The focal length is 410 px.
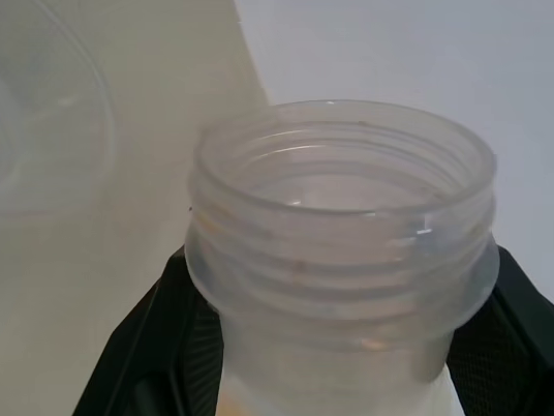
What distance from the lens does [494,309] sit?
0.217ft

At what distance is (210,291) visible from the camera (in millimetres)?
71

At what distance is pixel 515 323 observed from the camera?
0.208 feet

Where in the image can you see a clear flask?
[345,225]

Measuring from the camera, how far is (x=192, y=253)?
75 millimetres

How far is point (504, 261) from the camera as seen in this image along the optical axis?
72 mm

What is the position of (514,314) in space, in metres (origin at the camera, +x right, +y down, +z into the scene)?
(0.038, 0.017, 0.064)

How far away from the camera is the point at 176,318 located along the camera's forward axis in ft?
0.21

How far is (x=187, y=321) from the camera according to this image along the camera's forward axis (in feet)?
0.21

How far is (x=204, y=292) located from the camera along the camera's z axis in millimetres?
71
